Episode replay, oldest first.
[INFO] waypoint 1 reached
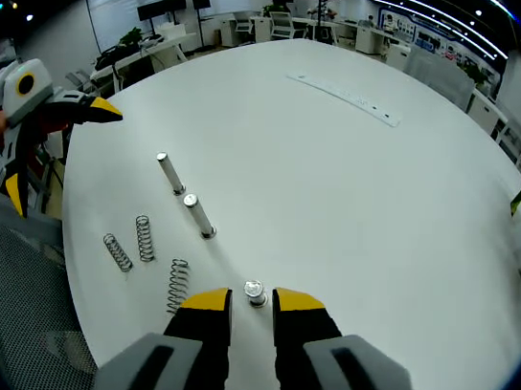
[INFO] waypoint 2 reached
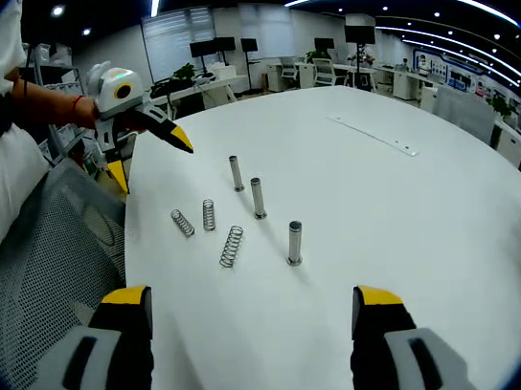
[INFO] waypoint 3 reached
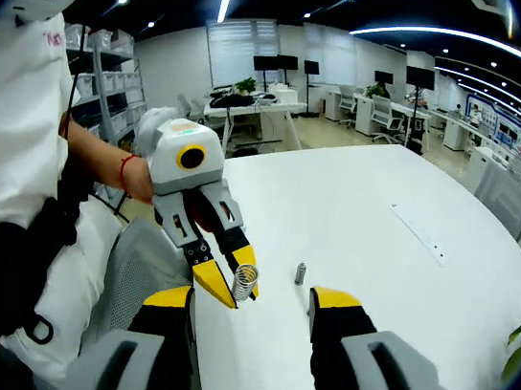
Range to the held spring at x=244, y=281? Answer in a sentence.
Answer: I'd estimate 13.9 cm.
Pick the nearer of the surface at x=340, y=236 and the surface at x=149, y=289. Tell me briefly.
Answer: Looks like the surface at x=149, y=289.
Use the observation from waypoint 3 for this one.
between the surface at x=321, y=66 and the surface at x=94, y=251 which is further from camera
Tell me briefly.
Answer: Looks like the surface at x=321, y=66.
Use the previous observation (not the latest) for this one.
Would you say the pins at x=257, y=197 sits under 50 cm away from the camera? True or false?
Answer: True.
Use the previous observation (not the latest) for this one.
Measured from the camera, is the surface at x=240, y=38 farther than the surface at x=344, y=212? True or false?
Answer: True.
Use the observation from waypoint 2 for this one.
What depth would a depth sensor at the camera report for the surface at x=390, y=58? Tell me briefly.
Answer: Looks like 452.2 cm.
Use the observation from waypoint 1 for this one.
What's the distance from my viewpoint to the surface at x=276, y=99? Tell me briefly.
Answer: Somewhere near 37.1 cm.
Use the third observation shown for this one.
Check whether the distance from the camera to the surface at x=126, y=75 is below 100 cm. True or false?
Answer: False.
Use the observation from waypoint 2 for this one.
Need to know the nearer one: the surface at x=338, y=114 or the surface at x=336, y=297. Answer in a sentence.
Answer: It looks like the surface at x=336, y=297 is nearer.
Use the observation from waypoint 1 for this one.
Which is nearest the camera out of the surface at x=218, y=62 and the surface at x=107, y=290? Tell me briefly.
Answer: The surface at x=107, y=290, I think.
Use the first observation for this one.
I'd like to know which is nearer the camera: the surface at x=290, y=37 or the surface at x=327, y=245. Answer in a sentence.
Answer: It's the surface at x=327, y=245.
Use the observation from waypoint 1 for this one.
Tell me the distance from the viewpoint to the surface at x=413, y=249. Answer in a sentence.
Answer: It's about 17.4 cm away.
